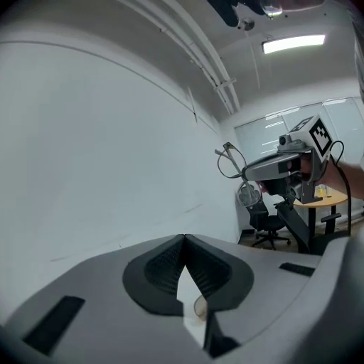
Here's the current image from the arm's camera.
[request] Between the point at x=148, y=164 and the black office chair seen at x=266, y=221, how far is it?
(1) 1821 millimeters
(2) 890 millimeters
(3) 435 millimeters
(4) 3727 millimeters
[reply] (1) 1821 millimeters
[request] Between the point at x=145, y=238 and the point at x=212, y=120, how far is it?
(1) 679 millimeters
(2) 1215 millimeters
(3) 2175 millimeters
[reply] (3) 2175 millimeters
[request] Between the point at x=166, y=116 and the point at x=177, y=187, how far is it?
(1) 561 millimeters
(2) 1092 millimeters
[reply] (1) 561 millimeters
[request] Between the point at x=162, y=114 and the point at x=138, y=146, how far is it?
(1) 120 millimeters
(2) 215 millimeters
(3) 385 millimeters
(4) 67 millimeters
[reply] (3) 385 millimeters
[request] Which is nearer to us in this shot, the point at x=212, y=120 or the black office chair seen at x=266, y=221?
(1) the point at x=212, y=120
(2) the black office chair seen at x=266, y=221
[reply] (2) the black office chair seen at x=266, y=221
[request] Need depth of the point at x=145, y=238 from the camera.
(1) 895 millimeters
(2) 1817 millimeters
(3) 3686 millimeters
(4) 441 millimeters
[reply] (4) 441 millimeters
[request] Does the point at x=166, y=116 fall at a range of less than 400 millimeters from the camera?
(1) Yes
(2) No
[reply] (2) No
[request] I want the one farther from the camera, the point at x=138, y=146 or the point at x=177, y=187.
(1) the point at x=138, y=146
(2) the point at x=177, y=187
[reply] (2) the point at x=177, y=187
